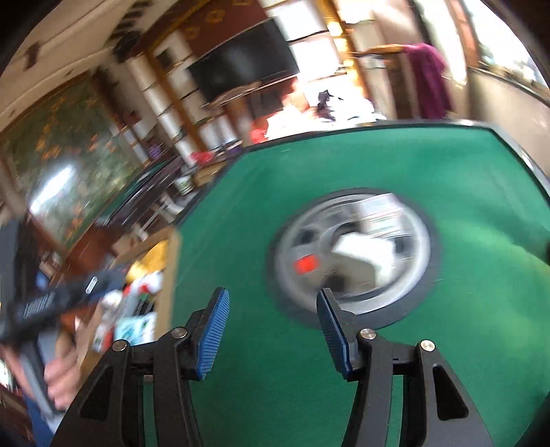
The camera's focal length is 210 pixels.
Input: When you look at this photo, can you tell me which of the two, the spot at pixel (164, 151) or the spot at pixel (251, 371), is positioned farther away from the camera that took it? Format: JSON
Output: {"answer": "spot at pixel (164, 151)"}
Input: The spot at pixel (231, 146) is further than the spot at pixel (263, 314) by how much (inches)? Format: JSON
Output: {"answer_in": 86.1}
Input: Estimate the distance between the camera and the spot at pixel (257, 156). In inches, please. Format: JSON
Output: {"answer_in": 24.2}
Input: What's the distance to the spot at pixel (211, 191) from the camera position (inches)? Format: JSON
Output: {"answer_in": 22.2}
